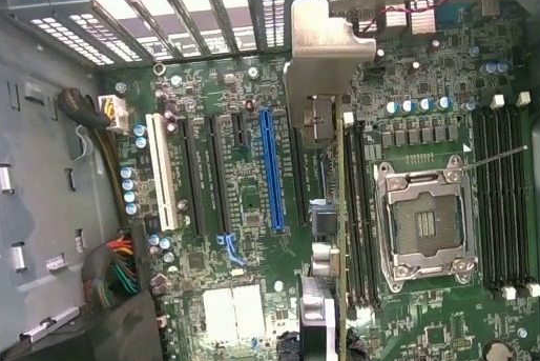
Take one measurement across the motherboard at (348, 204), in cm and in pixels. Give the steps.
Actual span ~ 32.4 cm
Endpoints: (131, 219), (532, 192)
Apparent span = sqrt((532 - 131)**2 + (219 - 192)**2) = 402 px
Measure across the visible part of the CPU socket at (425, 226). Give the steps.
Actual span ~ 8.6 cm
Endpoints: (420, 171), (430, 277)
Apparent span = sqrt((430 - 420)**2 + (277 - 171)**2) = 106 px
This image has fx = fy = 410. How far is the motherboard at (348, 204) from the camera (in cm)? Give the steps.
Distance from the camera = focal length * actual span / apparent span = 410 * 32.4 / 402 = 33.0 cm
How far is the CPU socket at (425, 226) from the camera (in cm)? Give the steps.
Distance from the camera = focal length * actual span / apparent span = 410 * 8.6 / 106 = 33.3 cm
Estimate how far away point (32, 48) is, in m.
0.238
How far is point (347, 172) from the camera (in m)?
0.327
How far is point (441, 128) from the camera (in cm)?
32.4
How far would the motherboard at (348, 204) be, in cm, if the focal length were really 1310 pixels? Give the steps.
Distance from the camera = focal length * actual span / apparent span = 1310 * 32.4 / 402 = 105.6 cm
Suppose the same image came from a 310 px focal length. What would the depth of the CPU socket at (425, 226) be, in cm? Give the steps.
Distance from the camera = focal length * actual span / apparent span = 310 * 8.6 / 106 = 25.2 cm
